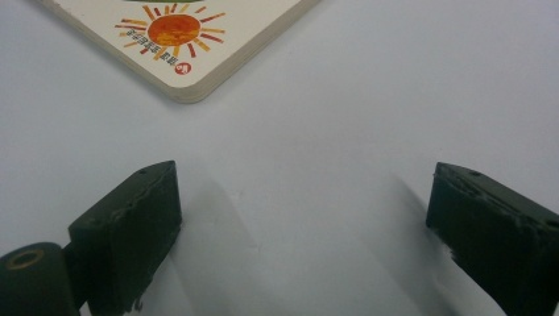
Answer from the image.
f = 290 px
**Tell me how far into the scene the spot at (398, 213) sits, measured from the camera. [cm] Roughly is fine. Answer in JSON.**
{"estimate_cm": 10}

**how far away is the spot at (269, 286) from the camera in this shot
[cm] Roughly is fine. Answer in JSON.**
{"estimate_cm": 9}

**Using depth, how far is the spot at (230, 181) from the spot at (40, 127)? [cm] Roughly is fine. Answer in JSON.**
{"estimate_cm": 8}

